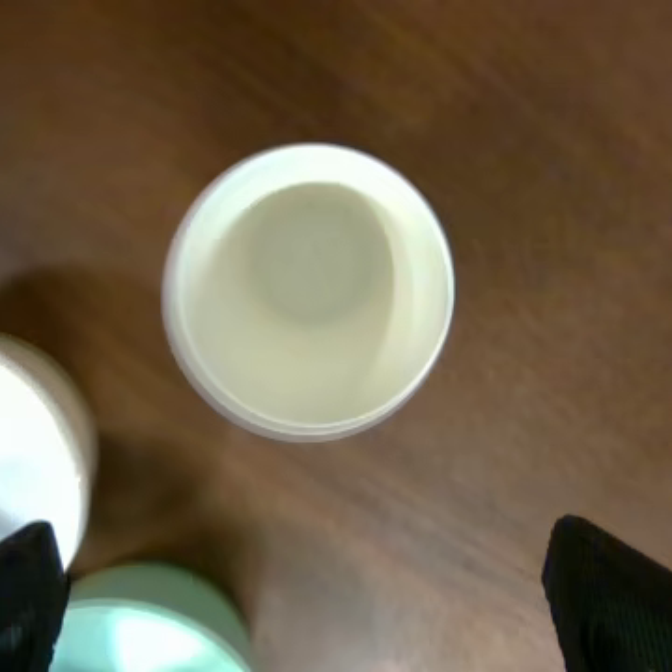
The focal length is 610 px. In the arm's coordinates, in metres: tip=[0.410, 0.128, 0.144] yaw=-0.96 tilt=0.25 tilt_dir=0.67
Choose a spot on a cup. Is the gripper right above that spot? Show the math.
Cup: pixel (307, 267)
Going straight down, the gripper lands at: (313, 383)
Gap right in the picture ~ -0.004 m
Gap up in the picture ~ 0.029 m
Picture right, in the arm's axes = (cos(yaw), sin(yaw)) = (cos(-0.96), sin(-0.96)) = (0.574, -0.819)
Picture up, in the arm's axes = (-sin(yaw), cos(yaw)) = (0.819, 0.574)
Move = gap right * picture right + gap up * picture up = -0.004 * (0.574, -0.819) + 0.029 * (0.819, 0.574) = (0.021, 0.020) m
Goal = tip + move = (0.410, 0.128) + (0.021, 0.020) = (0.431, 0.148) m
Length of the move = sqrt(0.021**2 + 0.020**2) = 0.029 m
Lined up (within 0.02 m)? 0.029 >= 0.02, so no
